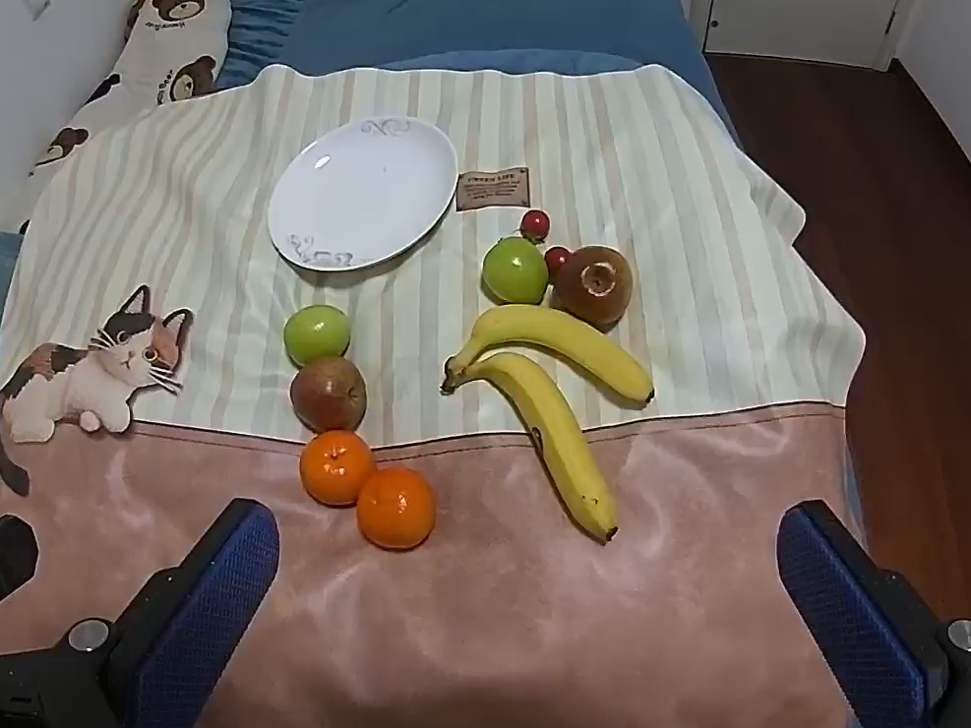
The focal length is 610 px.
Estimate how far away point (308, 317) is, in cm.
51.4
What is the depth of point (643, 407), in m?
0.46
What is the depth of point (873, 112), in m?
1.83
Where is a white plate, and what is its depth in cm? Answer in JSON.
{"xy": [370, 188], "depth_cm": 61.6}
